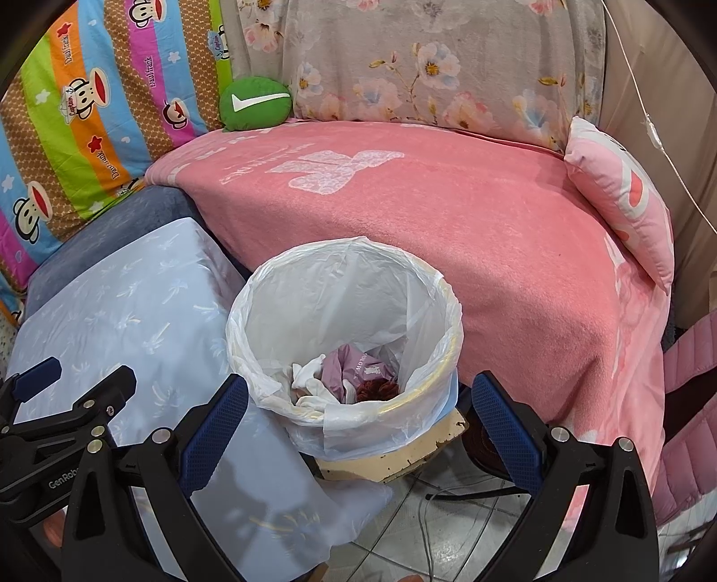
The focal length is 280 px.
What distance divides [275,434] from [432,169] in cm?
51.6

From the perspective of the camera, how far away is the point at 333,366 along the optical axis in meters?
0.40

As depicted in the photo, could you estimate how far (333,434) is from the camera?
0.20m

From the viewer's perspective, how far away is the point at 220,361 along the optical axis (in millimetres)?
254

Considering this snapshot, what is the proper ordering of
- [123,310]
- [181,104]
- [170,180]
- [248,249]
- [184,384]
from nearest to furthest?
1. [184,384]
2. [123,310]
3. [248,249]
4. [170,180]
5. [181,104]

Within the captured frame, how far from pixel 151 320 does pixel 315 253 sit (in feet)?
0.82

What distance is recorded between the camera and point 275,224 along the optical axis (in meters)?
0.48

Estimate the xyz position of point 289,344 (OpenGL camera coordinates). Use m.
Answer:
(-0.108, -0.066, -0.413)

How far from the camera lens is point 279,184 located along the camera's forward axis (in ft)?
1.51

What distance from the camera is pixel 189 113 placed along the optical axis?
2.730 feet

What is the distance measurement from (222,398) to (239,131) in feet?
4.35

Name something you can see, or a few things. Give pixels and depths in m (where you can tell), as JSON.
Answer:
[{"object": "pink blanket", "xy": [448, 211], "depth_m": 0.378}, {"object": "light blue palm-print cloth", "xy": [135, 314], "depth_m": 0.309}, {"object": "floral cover", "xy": [426, 67], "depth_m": 0.638}, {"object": "pink pillow", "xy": [623, 197]}, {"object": "worn board", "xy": [403, 452]}, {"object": "lined bin", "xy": [345, 340]}]

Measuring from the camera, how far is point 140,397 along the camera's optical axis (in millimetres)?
220

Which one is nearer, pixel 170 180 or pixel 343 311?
pixel 343 311

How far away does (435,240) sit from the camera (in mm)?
331

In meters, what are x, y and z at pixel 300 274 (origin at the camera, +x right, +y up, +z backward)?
(-0.081, 0.037, -0.374)

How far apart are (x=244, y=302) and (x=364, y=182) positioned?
300 mm

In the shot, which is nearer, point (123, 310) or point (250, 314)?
point (250, 314)
